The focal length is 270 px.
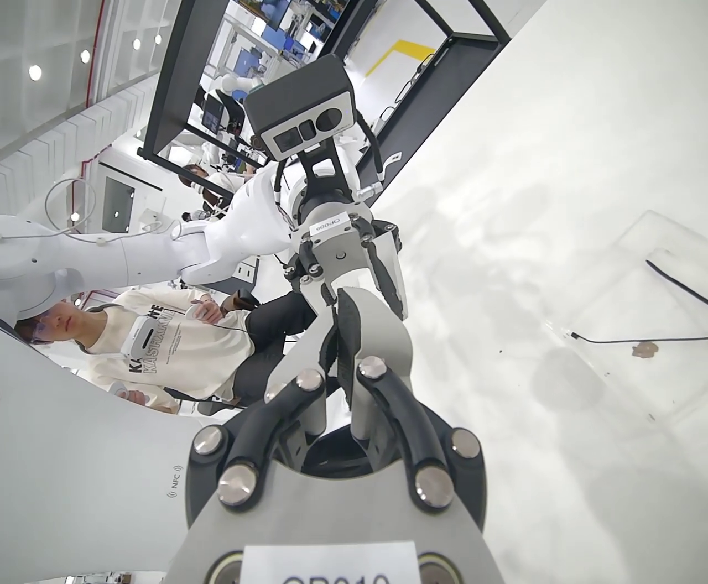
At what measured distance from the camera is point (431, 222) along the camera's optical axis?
359mm

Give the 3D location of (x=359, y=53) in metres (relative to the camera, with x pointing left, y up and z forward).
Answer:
(-0.142, 2.523, 2.671)

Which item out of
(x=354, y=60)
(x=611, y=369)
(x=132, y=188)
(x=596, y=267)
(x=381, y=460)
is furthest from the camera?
(x=132, y=188)

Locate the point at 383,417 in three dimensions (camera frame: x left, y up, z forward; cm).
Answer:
(-1.1, -3.7, 7.6)

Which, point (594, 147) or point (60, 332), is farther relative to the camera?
point (60, 332)

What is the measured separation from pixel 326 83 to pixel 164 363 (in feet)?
3.278

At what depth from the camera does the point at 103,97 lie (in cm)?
285.9

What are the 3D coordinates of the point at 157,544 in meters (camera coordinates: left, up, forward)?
(0.230, -0.312, 0.301)

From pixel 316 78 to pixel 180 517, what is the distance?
486 mm

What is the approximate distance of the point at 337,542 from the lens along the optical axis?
0.052 meters

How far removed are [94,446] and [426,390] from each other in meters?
0.380

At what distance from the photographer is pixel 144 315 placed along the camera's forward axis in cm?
85.3

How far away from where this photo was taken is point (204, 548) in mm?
48

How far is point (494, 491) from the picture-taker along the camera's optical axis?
20.5 centimetres

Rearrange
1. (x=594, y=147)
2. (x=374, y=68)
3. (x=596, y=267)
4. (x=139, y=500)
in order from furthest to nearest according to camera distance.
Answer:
(x=374, y=68) → (x=139, y=500) → (x=594, y=147) → (x=596, y=267)

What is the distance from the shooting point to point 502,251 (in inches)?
10.37

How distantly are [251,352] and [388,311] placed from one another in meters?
1.032

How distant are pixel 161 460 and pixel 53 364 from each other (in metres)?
0.173

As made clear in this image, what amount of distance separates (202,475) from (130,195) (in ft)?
15.598

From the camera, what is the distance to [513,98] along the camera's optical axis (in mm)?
303

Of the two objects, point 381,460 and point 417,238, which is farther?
point 417,238

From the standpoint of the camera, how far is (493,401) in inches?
8.97

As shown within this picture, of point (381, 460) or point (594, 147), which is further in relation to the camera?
point (594, 147)
